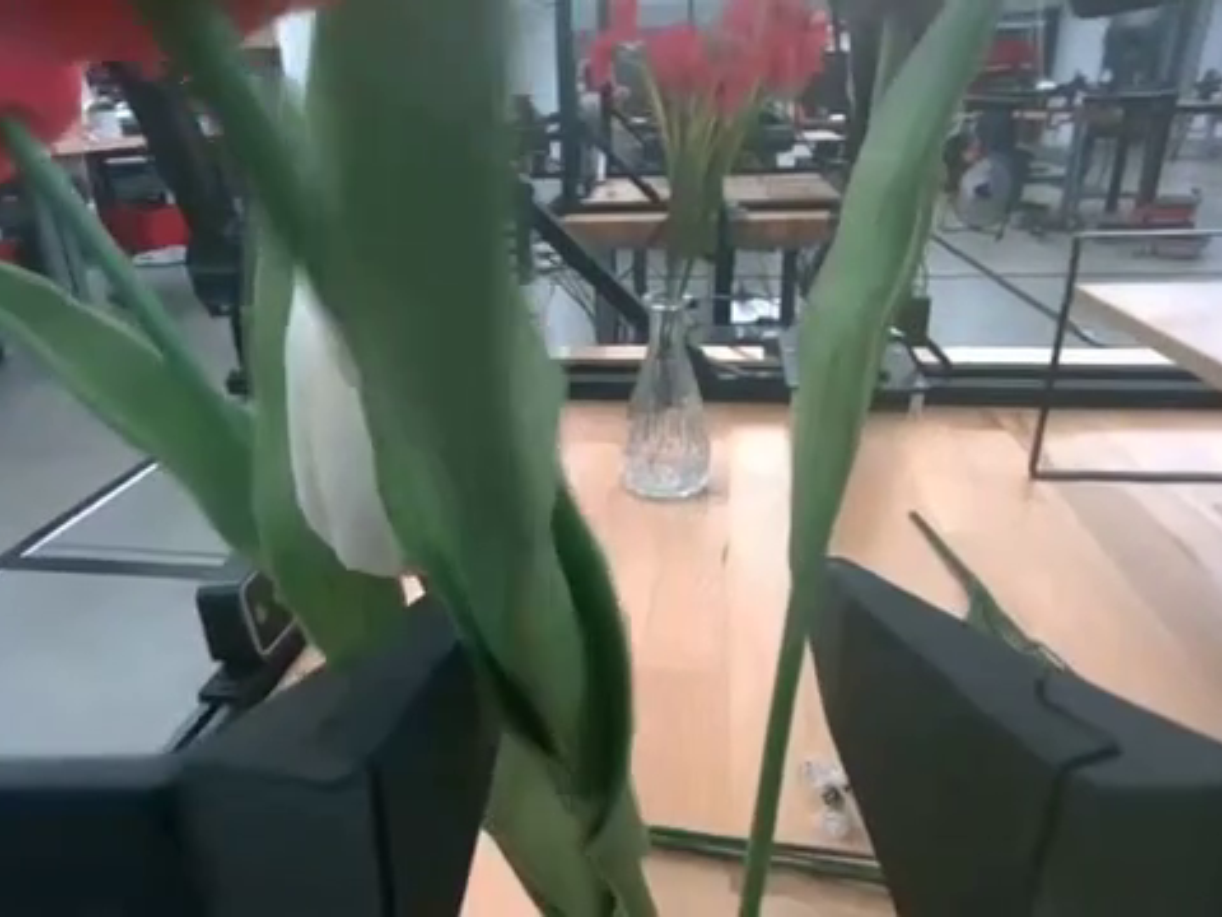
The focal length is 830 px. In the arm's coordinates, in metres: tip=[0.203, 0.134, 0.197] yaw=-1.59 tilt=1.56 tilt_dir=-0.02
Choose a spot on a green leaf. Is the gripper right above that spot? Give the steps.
Green leaf: at (210, 469)
Spot straight below the gripper: below the picture
Gap right in the picture ~ -0.063 m
Gap up in the picture ~ 0.013 m
Picture right, in the arm's axes = (cos(yaw), sin(yaw)) = (cos(-1.59), sin(-1.59)) = (-0.019, -1.000)
Picture up, in the arm's axes = (-sin(yaw), cos(yaw)) = (1.000, -0.019)
Move = gap right * picture right + gap up * picture up = -0.063 * (-0.019, -1.000) + 0.013 * (1.000, -0.019) = (0.014, 0.063) m
Target = tip + move = (0.203, 0.134) + (0.014, 0.063) = (0.217, 0.197) m
Length of the move = sqrt(0.014**2 + 0.063**2) = 0.065 m
Lined up (within 0.02 m)? 0.065 >= 0.02, so no
